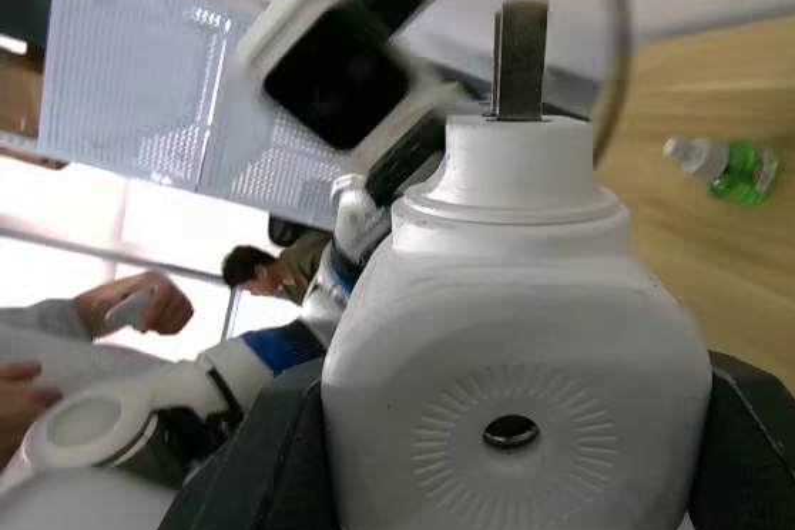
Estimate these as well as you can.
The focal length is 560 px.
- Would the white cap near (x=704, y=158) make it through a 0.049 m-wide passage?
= yes
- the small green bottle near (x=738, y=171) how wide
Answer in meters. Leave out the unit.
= 0.038
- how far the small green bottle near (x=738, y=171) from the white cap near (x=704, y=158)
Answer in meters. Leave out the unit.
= 0.033
